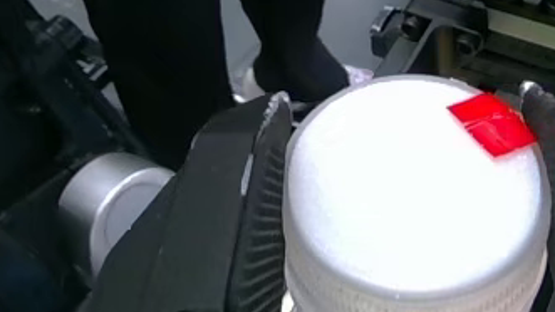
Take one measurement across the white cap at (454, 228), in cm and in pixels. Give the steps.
Real size ≈ 3.4 cm
Edge pixels: (285, 228), (547, 228)
Apparent size = 547 − 285 = 262 px
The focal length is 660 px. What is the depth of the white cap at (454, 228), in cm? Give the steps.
Distance = focal length × real size ÷ apparent size = 660 × 3.4 ÷ 262 = 8.6 cm
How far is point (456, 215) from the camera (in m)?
0.085
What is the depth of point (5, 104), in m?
0.498
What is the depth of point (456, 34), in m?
0.146
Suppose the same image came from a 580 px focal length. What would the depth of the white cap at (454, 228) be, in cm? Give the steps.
Distance = focal length × real size ÷ apparent size = 580 × 3.4 ÷ 262 = 7.5 cm
